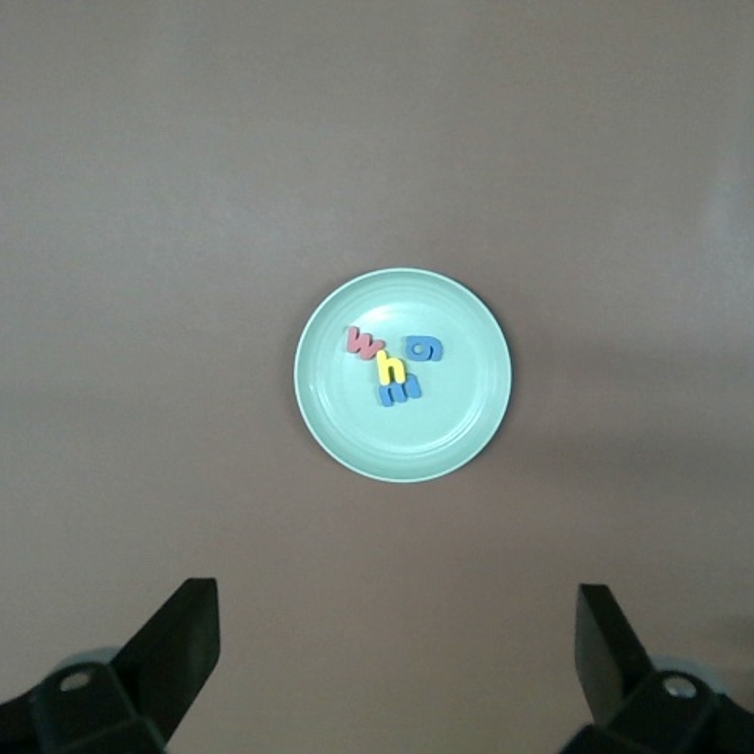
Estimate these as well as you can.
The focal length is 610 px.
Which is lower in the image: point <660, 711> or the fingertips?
In the image, point <660, 711> appears lower than the fingertips.
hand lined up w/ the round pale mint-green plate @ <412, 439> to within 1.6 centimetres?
no
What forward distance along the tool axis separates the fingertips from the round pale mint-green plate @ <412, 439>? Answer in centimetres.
About 42.2 centimetres, forward only.
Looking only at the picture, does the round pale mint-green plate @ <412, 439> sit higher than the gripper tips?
Yes.
